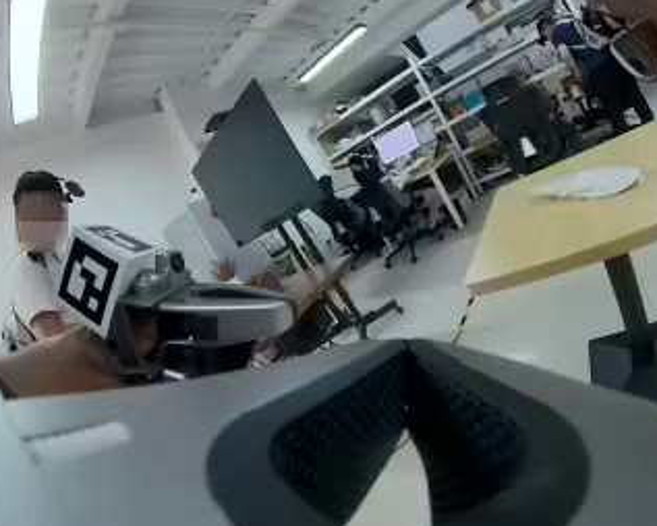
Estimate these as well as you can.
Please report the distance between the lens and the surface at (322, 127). The surface at (322, 127) sits about 435.0 centimetres away.
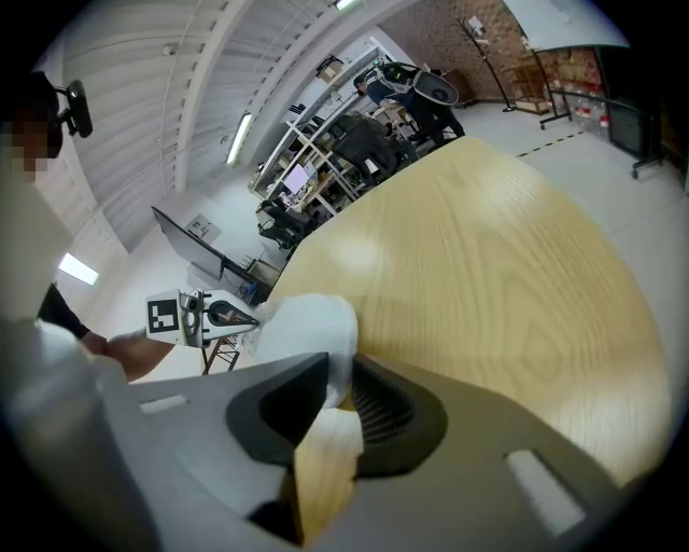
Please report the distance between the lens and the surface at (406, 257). The surface at (406, 257) sits about 17.2 centimetres away.
